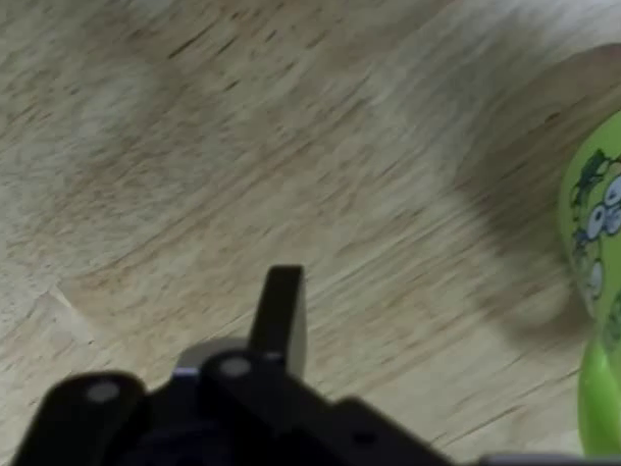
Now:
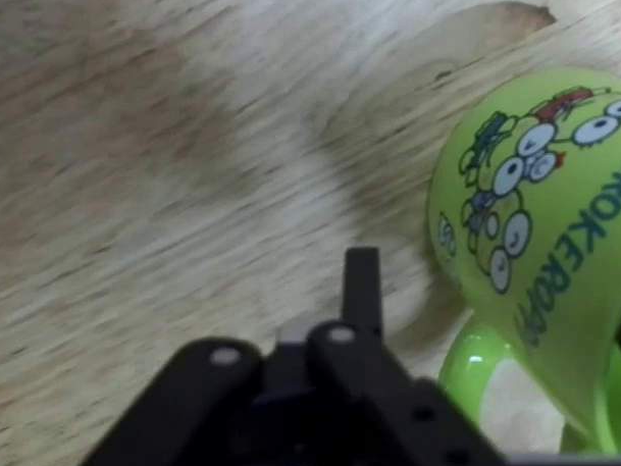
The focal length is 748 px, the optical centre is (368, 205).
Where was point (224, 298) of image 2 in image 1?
[400, 306]
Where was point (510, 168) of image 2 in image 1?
[597, 215]
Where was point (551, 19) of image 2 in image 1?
out of view
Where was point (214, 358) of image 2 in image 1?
on the gripper
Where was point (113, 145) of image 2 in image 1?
[297, 210]
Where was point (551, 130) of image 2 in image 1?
out of view
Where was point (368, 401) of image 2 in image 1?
on the gripper
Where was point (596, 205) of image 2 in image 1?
out of view
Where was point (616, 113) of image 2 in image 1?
out of view
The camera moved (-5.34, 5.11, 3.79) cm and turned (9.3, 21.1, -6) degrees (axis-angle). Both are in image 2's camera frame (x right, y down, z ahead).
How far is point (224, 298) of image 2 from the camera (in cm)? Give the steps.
Same point in image 1: (400, 306)
Lens distortion: small
Without the rotation = (400, 306) rotated by (-9.3, -21.1, 6) degrees = (92, 432)
Disparity in y = 432 - 298 = 134 px
Pixels from centre = 432 - 205 = 227 px
Depth = (focal length × move down - pixels from centre × move ahead) / disparity = (748 × 5.11 - 227 × 3.79) / 134 = (3822.28 - 860.33) / 134 = 2961.95 / 134 = 22.1 cm
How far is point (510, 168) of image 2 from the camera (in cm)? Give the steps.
Same point in image 1: (597, 215)
Lens distortion: small
Without the rotation = (597, 215) rotated by (-9.3, -21.1, 6) degrees = (307, 345)
Disparity in x = 307 - 510 = -203 px
Pixels from centre = 307 - 368 = -61 px
Depth = (focal length × move right - pixels from centre × move ahead) / disparity = (748 × (-5.34) - (-61) × 3.79) / (-203) = (-3994.32 - (-231.19)) / (-203) = -3763.13 / (-203) = 18.5 cm
